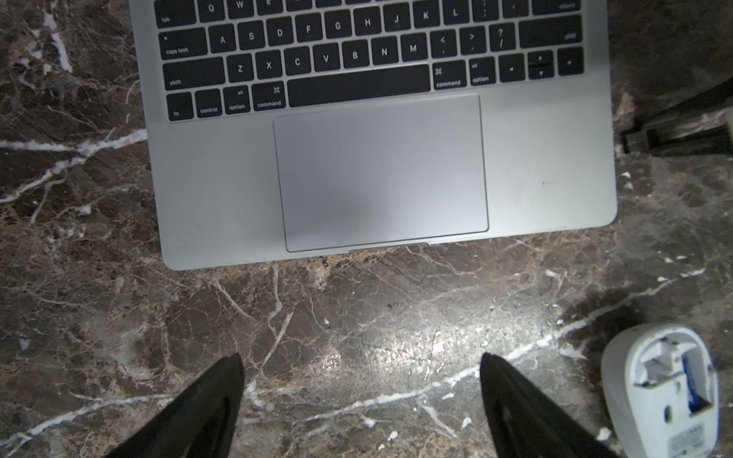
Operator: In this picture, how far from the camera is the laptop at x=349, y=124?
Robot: 17.0cm
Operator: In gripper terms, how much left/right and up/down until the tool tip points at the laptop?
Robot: 0.7cm left and 6.5cm up
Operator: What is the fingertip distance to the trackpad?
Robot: 11.5cm
